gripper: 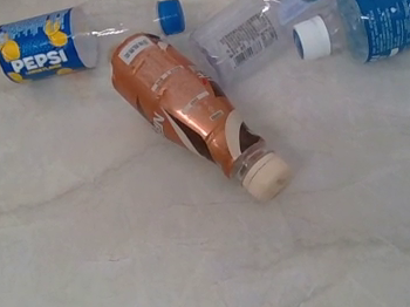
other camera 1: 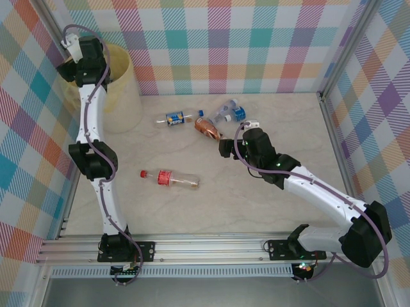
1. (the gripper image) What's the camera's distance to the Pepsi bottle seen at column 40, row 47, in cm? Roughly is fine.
41
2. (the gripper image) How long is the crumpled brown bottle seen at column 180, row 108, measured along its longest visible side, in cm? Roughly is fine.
17
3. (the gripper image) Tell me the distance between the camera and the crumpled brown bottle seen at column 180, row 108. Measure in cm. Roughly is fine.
33
